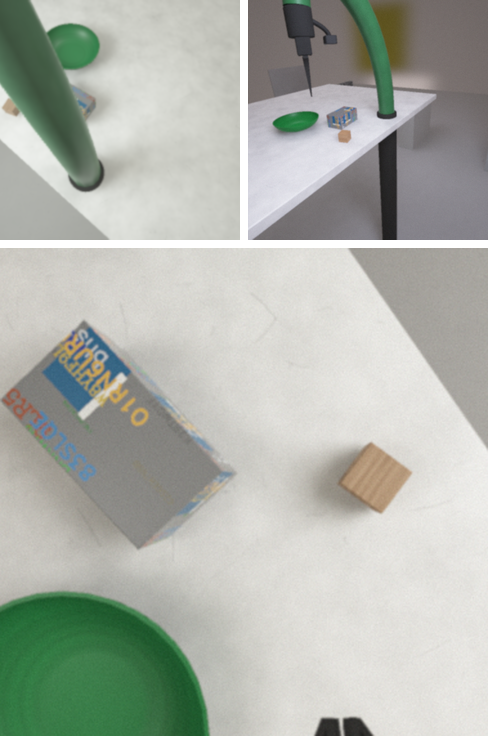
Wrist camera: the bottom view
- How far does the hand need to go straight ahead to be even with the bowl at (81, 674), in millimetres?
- About 158 mm.
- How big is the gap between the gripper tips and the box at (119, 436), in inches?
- About 8 in.
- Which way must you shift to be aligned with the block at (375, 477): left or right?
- Right.
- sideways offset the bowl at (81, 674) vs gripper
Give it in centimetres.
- Left: 17 cm.
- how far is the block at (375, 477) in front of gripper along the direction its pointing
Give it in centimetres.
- About 13 cm.
